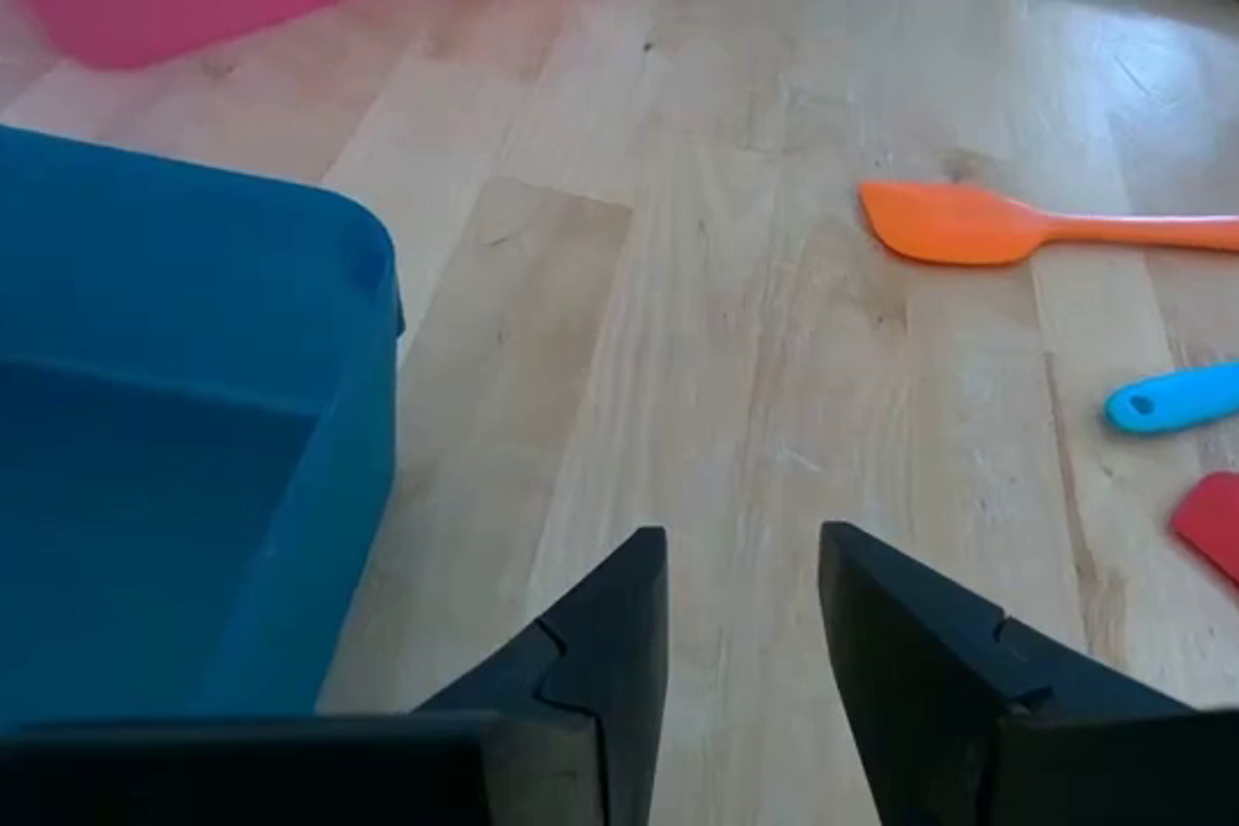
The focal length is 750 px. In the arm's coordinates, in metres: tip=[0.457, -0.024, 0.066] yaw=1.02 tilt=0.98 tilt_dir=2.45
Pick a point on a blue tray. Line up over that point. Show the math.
Blue tray: pixel (166, 294)
Spot straight below the gripper: (655, 684)
Error right in the image ≈ -0.113 m
Error up in the image ≈ 0.066 m
Image right, in the arm's axes = (cos(yaw), sin(yaw)) = (cos(1.02), sin(1.02)) = (0.523, 0.852)
Image up, in the arm's axes = (-sin(yaw), cos(yaw)) = (-0.852, 0.523)
Move = error right × image right + error up × image up = -0.113 × (0.523, 0.852) + 0.066 × (-0.852, 0.523) = (-0.115, -0.062) m
Goal = tip + move = (0.457, -0.024) + (-0.115, -0.062) = (0.342, -0.086) m
Length of the move = √((-0.115)² + (-0.062)²) = 0.131 m
Lined up to begin with (within 0.02 m)? 0.131 ≥ 0.02, so no
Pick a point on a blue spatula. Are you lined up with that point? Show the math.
Blue spatula: pixel (1180, 400)
Spot straight below the gripper: (655, 684)
Error right in the image ≈ 0.161 m
Error up in the image ≈ 0.088 m
Image right, in the arm's axes = (cos(yaw), sin(yaw)) = (cos(1.02), sin(1.02)) = (0.523, 0.852)
Image up, in the arm's axes = (-sin(yaw), cos(yaw)) = (-0.852, 0.523)
Move = error right × image right + error up × image up = 0.161 × (0.523, 0.852) + 0.088 × (-0.852, 0.523) = (0.009, 0.183) m
Goal = tip + move = (0.457, -0.024) + (0.009, 0.183) = (0.466, 0.159) m
Length of the move = √(0.009² + 0.183²) = 0.183 m
Lined up (within 0.02 m)? 0.183 ≥ 0.02, so no
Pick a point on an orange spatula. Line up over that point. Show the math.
Orange spatula: pixel (941, 221)
Spot straight below the gripper: (655, 684)
Error right in the image ≈ 0.098 m
Error up in the image ≈ 0.160 m
Image right, in the arm's axes = (cos(yaw), sin(yaw)) = (cos(1.02), sin(1.02)) = (0.523, 0.852)
Image up, in the arm's axes = (-sin(yaw), cos(yaw)) = (-0.852, 0.523)
Move = error right × image right + error up × image up = 0.098 × (0.523, 0.852) + 0.160 × (-0.852, 0.523) = (-0.085, 0.167) m
Goal = tip + move = (0.457, -0.024) + (-0.085, 0.167) = (0.372, 0.143) m
Length of the move = √((-0.085)² + 0.167²) = 0.187 m
Lined up to begin with (within 0.02 m)? 0.187 ≥ 0.02, so no
